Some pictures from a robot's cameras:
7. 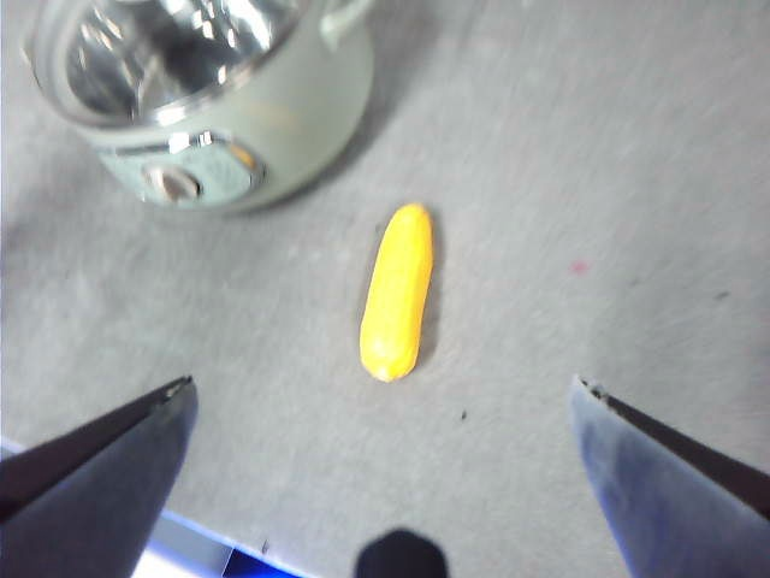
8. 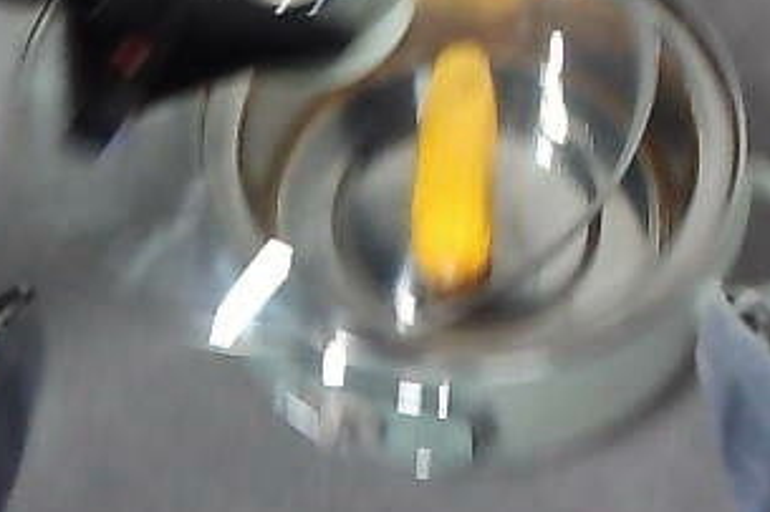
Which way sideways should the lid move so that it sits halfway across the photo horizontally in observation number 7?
Right
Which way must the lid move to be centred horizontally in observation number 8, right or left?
Left
